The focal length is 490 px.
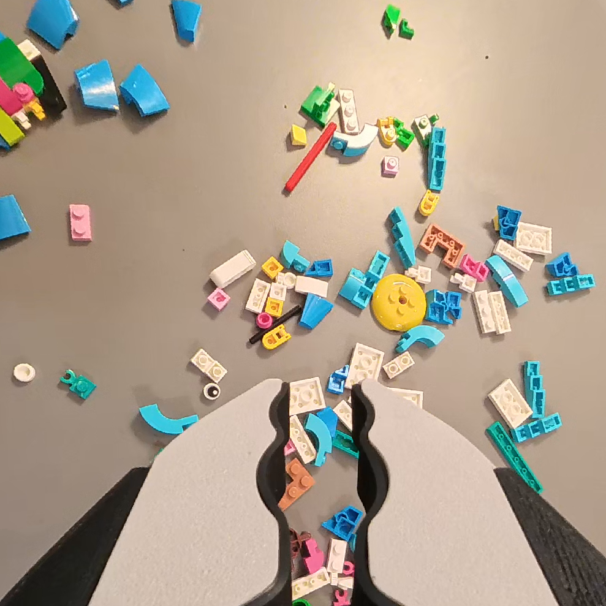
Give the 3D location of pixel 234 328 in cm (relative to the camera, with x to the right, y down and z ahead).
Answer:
(-3.4, 1.5, 25.2)

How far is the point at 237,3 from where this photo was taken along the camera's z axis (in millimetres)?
308

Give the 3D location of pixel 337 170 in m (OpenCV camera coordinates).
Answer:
(0.020, -0.067, 0.293)

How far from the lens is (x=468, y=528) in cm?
7.4

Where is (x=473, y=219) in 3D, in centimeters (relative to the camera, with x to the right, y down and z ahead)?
(10.0, -4.5, 30.3)

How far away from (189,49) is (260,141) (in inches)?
2.24

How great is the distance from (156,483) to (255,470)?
18mm

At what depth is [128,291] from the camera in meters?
0.25

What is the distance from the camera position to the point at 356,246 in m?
0.28

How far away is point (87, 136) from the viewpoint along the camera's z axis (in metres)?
0.27

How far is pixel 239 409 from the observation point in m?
0.11

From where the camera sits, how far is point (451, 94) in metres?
0.33

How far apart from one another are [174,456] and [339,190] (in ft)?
0.71

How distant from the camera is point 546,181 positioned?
0.32m

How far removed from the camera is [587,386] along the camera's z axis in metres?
0.29
